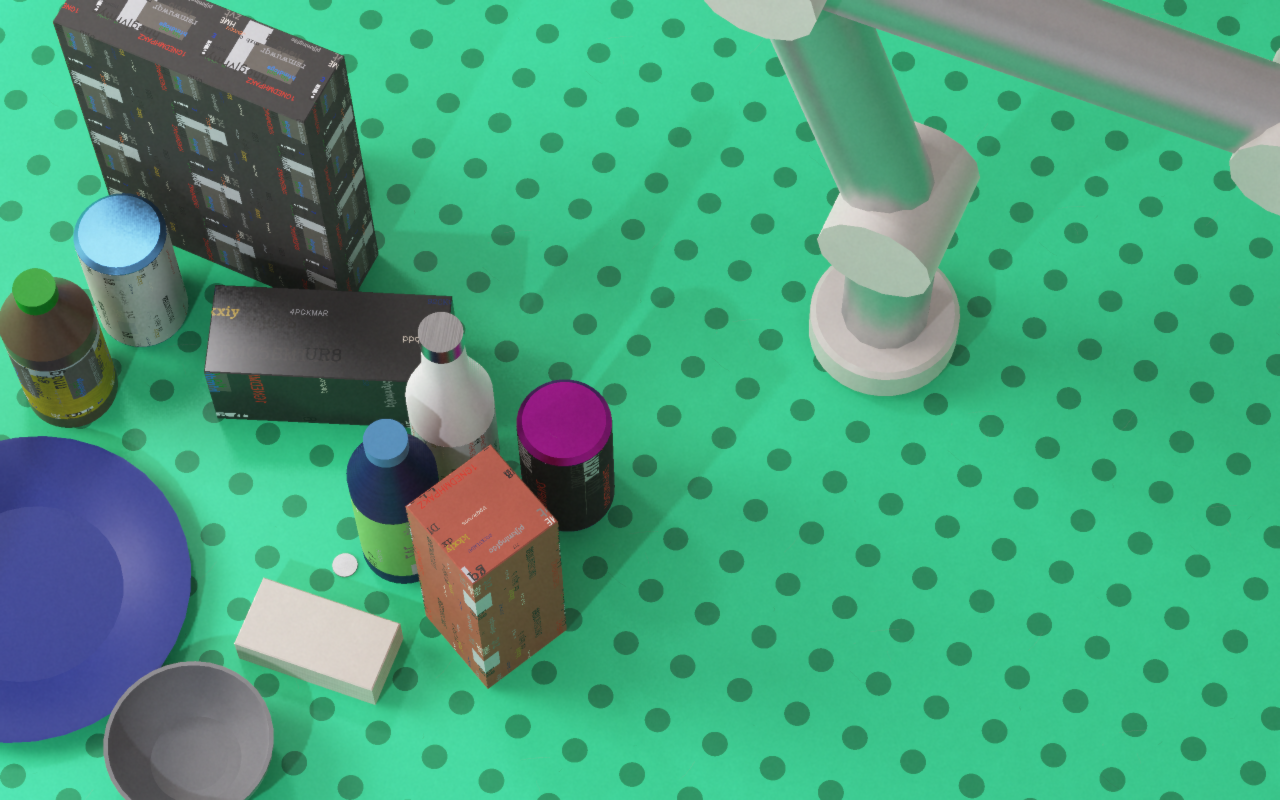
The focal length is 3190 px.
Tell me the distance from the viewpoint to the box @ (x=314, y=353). 2.26 metres
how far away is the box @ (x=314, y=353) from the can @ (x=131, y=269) 0.14 metres
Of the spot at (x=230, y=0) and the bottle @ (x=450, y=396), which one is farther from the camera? the spot at (x=230, y=0)
